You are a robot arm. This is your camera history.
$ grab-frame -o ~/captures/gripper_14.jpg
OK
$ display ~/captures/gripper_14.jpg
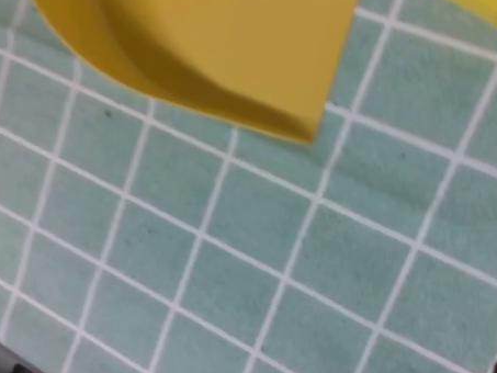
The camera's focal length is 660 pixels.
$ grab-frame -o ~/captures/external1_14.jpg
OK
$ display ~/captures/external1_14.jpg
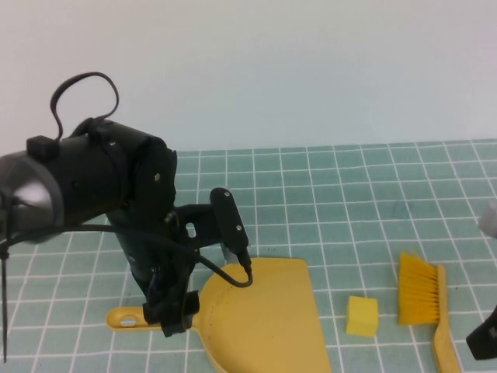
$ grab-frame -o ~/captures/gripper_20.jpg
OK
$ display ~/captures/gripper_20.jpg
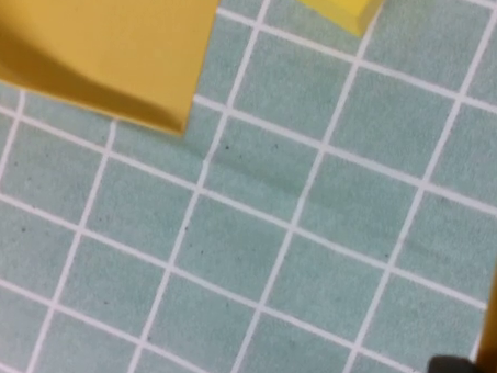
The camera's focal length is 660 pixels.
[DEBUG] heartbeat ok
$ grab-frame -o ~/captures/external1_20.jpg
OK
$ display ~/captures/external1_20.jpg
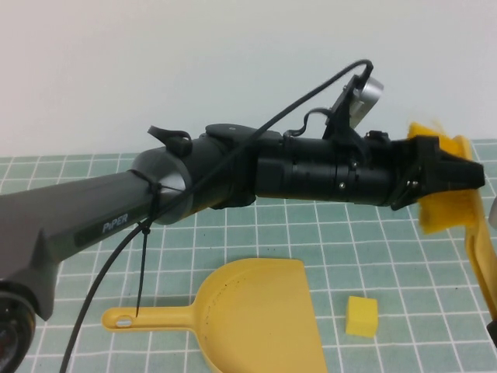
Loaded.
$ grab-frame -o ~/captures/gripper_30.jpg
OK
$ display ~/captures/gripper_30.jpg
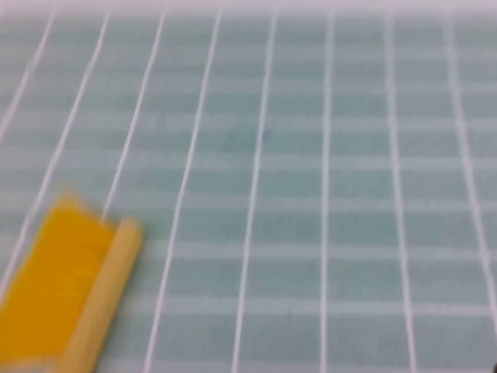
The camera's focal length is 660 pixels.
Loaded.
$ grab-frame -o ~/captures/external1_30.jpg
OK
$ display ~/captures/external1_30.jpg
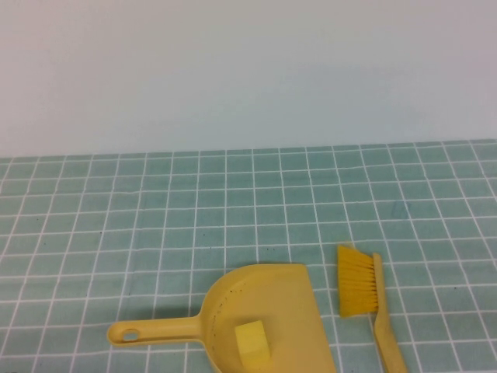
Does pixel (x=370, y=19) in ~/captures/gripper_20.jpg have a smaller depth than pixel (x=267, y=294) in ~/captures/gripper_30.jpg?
yes
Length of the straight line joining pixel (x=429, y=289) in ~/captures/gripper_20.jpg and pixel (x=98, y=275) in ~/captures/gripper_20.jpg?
around 6.2 inches
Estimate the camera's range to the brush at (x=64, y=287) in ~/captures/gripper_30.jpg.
around 15.3 inches
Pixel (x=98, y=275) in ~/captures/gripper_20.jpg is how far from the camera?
around 12.9 inches
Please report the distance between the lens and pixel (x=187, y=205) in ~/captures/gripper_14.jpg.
around 12.8 inches
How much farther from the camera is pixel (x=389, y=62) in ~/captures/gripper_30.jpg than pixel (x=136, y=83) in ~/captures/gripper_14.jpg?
8.9 inches
